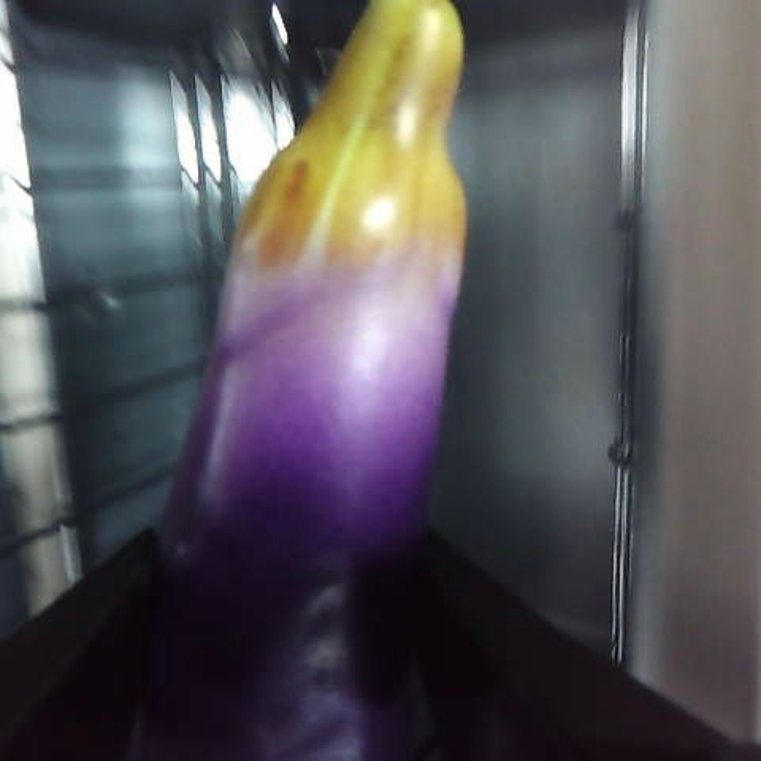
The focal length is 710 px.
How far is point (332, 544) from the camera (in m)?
0.09
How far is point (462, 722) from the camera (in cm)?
9.1
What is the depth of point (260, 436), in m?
0.09
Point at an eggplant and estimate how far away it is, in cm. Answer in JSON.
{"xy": [295, 514], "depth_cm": 9.2}
